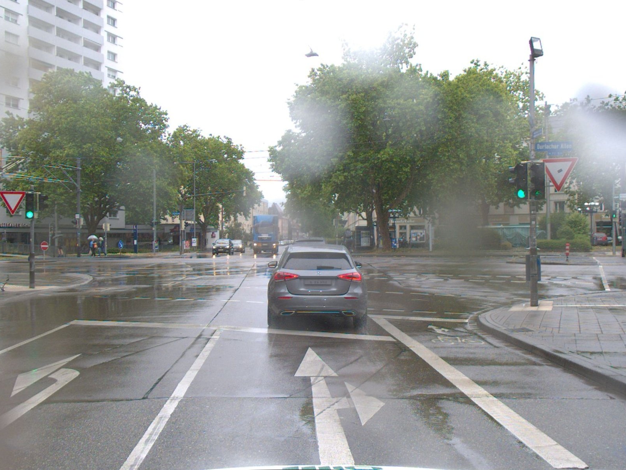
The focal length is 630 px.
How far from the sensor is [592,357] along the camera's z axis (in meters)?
7.73

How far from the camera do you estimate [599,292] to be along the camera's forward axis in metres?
17.8

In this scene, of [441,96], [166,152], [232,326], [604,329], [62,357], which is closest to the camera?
[62,357]

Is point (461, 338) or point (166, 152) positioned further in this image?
point (166, 152)

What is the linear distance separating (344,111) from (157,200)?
30.0 m

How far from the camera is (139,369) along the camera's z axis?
7587mm

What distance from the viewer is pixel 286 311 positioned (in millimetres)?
10379

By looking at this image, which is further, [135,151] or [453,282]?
[135,151]

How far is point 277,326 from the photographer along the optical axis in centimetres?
1045

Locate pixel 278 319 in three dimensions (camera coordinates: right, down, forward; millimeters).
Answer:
(-577, 1334, 10501)

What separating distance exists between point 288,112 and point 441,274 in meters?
51.4

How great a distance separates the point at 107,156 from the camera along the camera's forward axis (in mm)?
71379

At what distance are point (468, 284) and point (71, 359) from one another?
14214 mm

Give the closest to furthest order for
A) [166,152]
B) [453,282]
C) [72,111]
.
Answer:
1. [453,282]
2. [72,111]
3. [166,152]

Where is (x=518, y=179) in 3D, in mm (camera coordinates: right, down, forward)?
(4772, -1236, 14768)

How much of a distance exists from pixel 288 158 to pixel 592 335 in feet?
164

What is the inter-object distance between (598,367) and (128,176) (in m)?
71.5

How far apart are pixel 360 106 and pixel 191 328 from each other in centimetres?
4587

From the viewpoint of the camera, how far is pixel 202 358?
8.24 meters

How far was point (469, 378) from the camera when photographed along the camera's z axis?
278 inches

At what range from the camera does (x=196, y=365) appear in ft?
25.3

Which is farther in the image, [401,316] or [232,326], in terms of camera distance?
[232,326]

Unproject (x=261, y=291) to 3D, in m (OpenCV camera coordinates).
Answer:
(-0.86, 0.88, 10.38)
